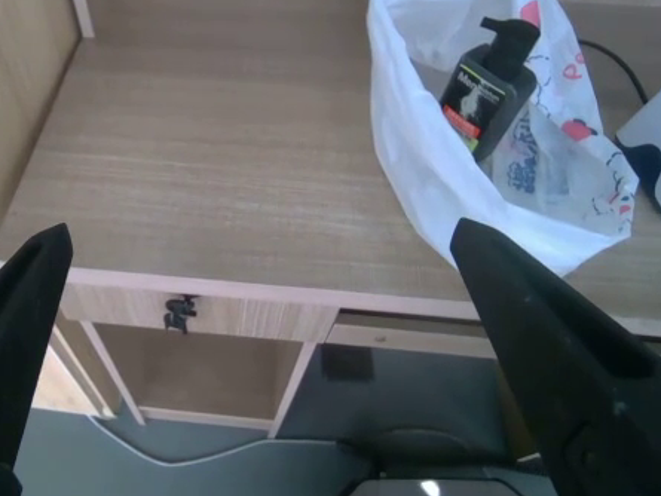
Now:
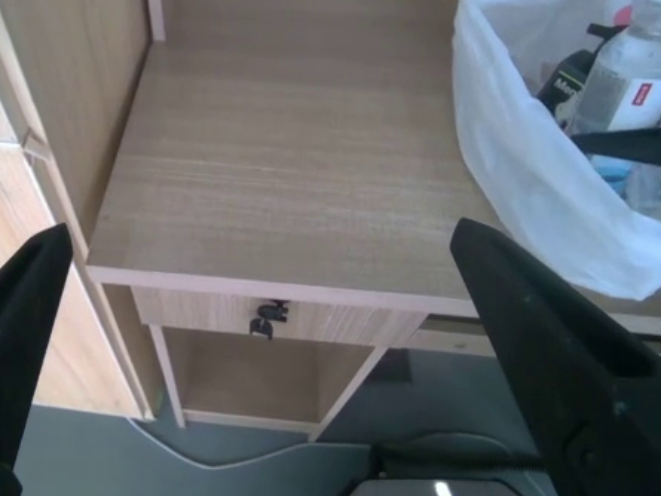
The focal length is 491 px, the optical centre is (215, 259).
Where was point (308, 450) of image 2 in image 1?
[271, 447]
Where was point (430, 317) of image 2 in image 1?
[342, 311]
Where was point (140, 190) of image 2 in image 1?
[51, 186]
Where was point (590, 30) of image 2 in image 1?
[483, 24]
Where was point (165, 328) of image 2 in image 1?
[96, 325]
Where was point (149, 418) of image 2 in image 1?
[108, 415]
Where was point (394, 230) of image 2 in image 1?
[300, 224]
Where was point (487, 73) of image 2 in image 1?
[388, 67]
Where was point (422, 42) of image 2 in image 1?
[352, 38]
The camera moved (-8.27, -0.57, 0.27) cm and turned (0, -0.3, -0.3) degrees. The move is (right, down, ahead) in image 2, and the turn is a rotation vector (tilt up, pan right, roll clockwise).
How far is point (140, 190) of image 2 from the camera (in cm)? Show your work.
In image 1: (51, 186)
Lens distortion: small
With the camera's turn undone = (51, 186) rotated by (0, 0.3, 0.3) degrees = (54, 185)
Parallax in x = 54 - 140 = -86 px
Pixels from centre = 54 - 215 = -161 px
Depth = (focal length * move right - pixels from centre * move ahead) / parallax = (491 * (-8.27) - (-161) * 0.27) / (-86) = (-4060.57 - (-43.47)) / (-86) = -4017.1 / (-86) = 46.7 cm
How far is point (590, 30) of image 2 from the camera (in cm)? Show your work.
In image 1: (483, 24)
Lens distortion: small
With the camera's turn undone = (483, 24) rotated by (0, 0.3, 0.3) degrees = (488, 25)
Parallax in x = 488 - 590 = -102 px
Pixels from centre = 488 - 215 = 273 px
Depth = (focal length * move right - pixels from centre * move ahead) / parallax = (491 * (-8.27) - 273 * 0.27) / (-102) = (-4060.57 - 73.71) / (-102) = -4134.28 / (-102) = 40.5 cm
